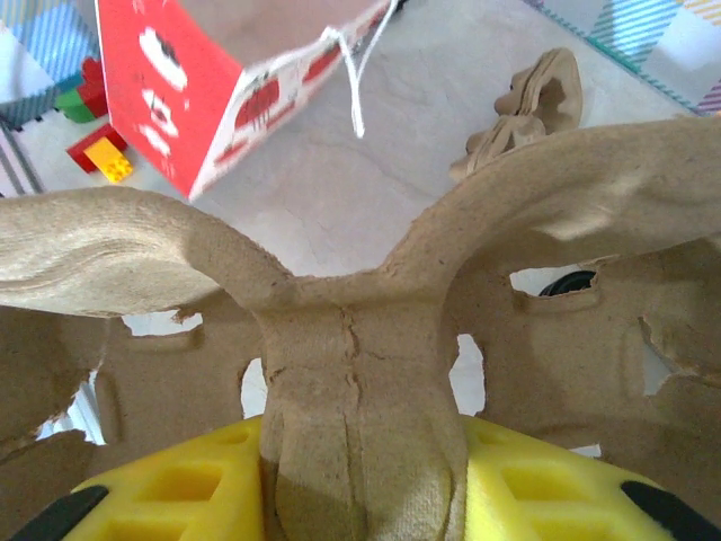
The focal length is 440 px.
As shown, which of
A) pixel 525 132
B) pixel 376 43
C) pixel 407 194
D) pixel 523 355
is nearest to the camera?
pixel 523 355

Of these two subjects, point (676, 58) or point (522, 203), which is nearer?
point (522, 203)

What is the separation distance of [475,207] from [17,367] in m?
0.108

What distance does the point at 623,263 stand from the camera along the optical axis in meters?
0.102

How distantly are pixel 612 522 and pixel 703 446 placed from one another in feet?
0.203

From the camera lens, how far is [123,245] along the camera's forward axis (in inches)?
2.92

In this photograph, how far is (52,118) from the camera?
61.3 cm

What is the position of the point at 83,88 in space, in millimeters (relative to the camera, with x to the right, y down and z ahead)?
(-366, -248, 592)

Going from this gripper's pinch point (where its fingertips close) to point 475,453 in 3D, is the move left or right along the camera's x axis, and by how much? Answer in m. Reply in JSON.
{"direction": "right", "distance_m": 0.018}

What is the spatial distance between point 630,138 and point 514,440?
52 millimetres

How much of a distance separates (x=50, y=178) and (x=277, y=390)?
0.647 metres

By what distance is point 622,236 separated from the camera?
0.088 meters

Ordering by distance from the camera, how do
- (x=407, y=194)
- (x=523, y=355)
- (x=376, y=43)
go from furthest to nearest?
(x=376, y=43) > (x=407, y=194) > (x=523, y=355)

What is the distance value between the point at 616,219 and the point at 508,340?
3.6 cm

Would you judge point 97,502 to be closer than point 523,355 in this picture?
Yes

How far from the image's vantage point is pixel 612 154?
0.217ft

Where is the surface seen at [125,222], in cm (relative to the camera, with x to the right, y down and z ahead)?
(-3.6, -0.8, 6.8)

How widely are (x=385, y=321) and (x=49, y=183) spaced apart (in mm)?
652

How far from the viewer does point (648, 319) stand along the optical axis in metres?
0.105

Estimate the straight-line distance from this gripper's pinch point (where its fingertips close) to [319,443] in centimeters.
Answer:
2.7

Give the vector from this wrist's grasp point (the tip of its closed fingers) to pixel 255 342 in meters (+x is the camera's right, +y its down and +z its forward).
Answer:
(-0.025, -0.018, 0.013)

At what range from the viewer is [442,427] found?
7.0 centimetres

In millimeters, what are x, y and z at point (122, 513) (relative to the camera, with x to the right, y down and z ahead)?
(-31, 32, 58)

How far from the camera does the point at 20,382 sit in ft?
0.337

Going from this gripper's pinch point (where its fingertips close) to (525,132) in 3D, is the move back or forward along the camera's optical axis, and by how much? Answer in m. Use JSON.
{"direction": "forward", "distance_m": 0.375}

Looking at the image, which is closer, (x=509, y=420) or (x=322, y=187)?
(x=509, y=420)

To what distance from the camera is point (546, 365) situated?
103mm
